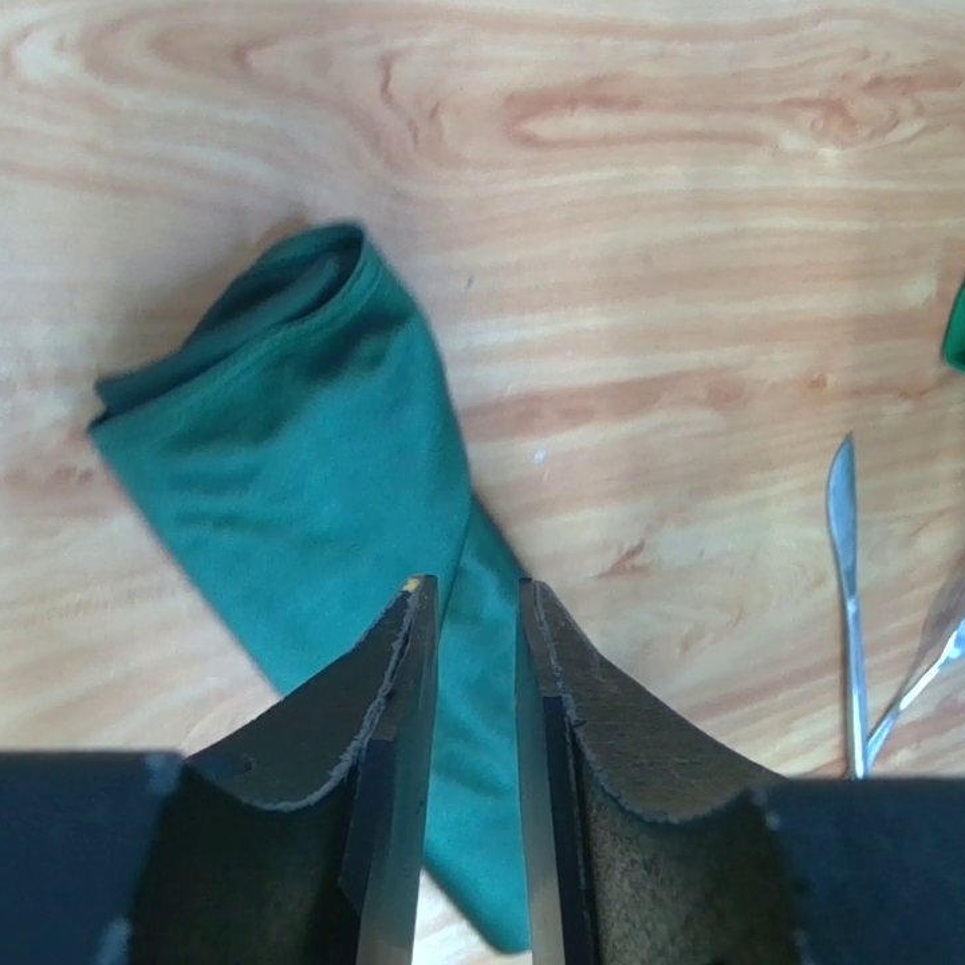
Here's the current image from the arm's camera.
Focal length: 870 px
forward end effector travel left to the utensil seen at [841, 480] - 6 inches
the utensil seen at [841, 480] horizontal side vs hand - right
